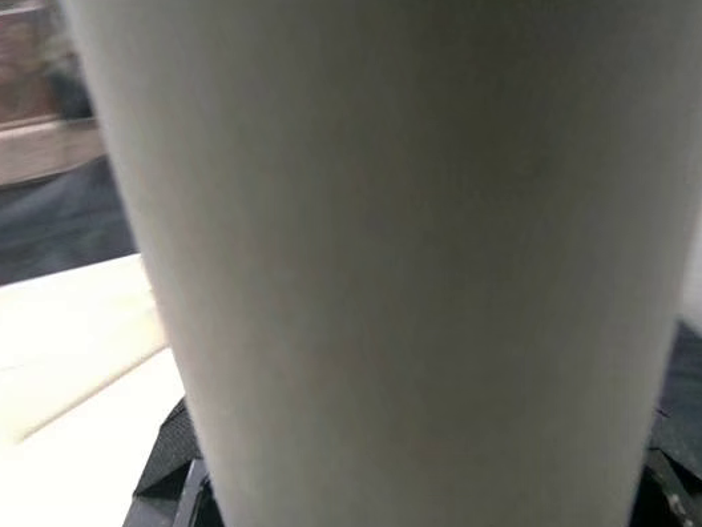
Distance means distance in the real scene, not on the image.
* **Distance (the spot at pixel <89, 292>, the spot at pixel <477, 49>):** 40.4 cm.
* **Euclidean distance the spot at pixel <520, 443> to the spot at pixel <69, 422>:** 29.4 cm.
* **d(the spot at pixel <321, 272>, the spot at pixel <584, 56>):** 2.7 cm.
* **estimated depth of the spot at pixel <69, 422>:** 28.5 cm.
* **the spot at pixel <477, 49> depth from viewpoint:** 3.9 cm.
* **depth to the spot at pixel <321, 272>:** 4.6 cm.
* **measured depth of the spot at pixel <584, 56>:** 4.0 cm.
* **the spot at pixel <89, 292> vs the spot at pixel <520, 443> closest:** The spot at pixel <520, 443>.
